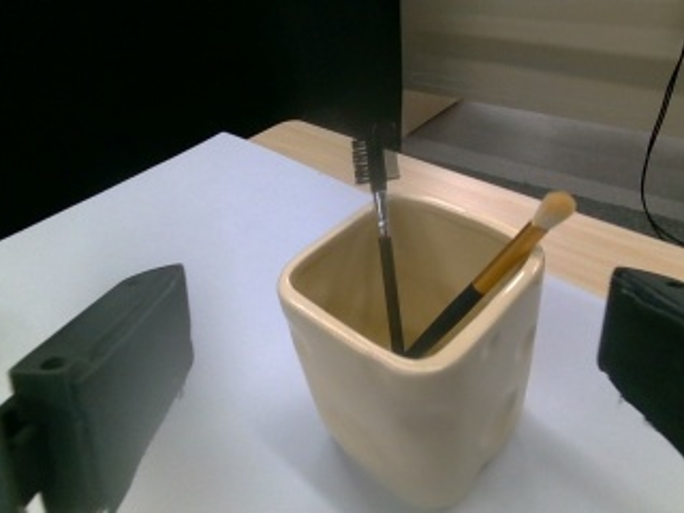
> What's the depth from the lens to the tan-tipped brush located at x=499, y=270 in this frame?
Around 6.8 inches
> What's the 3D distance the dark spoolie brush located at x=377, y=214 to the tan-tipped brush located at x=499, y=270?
Around 2.4 inches
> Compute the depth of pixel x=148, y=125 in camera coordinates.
Around 36.0 inches
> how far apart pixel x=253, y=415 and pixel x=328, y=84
Around 40.8 inches
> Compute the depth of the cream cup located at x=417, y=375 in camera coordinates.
Around 5.5 inches
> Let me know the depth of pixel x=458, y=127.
Around 74.8 inches
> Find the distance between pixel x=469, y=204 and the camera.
Around 16.5 inches
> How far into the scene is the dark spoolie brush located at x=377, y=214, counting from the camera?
Around 8.2 inches
